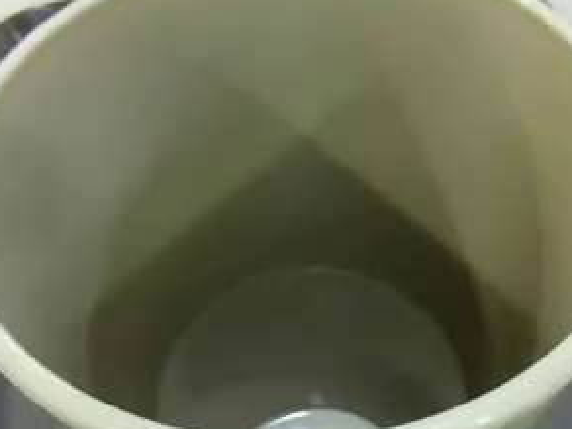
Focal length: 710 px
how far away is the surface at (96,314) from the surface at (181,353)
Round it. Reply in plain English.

About 4 centimetres.

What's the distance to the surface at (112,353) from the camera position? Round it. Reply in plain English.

That's 12 centimetres.

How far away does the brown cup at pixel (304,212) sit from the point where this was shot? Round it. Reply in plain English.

About 15 centimetres.

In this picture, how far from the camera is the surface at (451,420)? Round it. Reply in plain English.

That's 6 centimetres.

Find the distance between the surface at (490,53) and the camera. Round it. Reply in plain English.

Approximately 11 centimetres.

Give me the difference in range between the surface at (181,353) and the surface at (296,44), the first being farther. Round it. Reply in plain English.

The surface at (181,353) is farther by 3 centimetres.

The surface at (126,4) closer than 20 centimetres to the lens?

Yes

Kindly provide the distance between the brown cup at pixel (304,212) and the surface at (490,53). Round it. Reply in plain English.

Around 5 centimetres, point to point.

